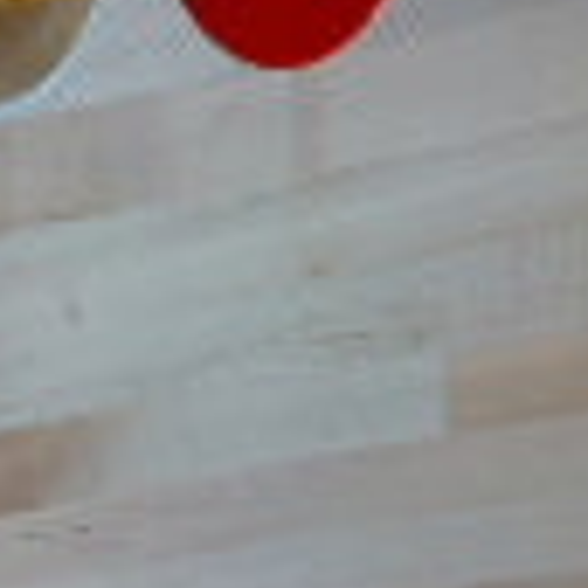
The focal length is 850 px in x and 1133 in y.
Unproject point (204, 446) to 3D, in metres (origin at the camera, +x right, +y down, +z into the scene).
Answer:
(-0.042, 0.054, 0.402)

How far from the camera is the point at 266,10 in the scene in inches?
10.06

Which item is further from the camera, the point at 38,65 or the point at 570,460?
the point at 570,460

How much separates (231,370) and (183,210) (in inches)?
2.49

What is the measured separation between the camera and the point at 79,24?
28.8cm

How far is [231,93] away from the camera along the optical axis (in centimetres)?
33.7

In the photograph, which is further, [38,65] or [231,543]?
[231,543]

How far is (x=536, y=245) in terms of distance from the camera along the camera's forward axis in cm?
36.8

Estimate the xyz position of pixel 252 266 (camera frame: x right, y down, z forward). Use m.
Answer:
(-0.018, -0.009, 0.367)

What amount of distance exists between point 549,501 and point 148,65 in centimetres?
24.6

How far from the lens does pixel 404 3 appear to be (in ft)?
1.071

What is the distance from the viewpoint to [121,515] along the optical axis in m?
0.416

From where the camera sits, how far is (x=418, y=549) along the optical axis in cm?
43.1

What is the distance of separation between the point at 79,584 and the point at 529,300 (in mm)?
242

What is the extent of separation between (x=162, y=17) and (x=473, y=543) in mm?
245

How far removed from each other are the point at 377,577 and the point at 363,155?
17.4 centimetres

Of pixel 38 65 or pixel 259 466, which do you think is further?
pixel 259 466

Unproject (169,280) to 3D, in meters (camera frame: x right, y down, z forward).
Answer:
(-0.054, -0.004, 0.368)

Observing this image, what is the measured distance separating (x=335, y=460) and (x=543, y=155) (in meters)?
0.141

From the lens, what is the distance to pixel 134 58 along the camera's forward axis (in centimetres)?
33.0

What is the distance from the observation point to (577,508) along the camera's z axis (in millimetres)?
423
